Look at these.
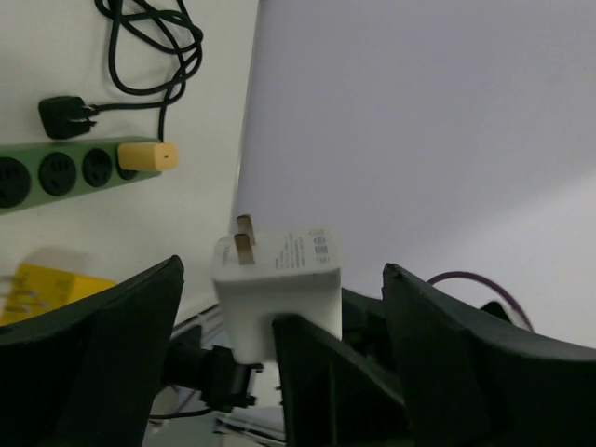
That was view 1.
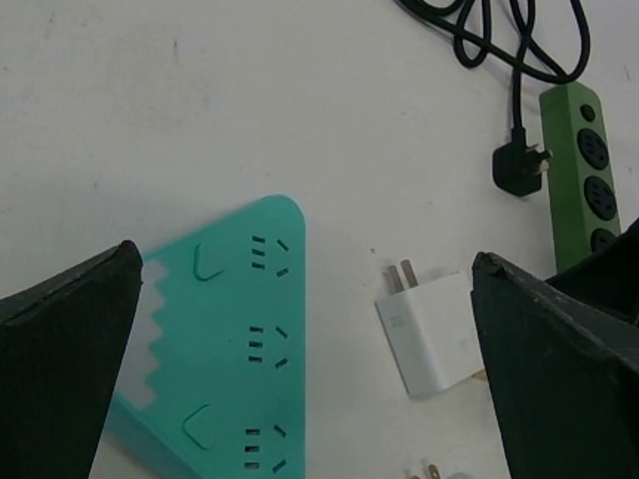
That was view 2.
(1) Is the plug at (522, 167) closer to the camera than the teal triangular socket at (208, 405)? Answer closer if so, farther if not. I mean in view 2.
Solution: farther
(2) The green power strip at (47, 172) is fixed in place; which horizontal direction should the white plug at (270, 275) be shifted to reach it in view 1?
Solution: left
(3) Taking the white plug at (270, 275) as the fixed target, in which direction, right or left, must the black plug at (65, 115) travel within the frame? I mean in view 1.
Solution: right
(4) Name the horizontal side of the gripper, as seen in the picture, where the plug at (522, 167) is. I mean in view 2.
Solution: right
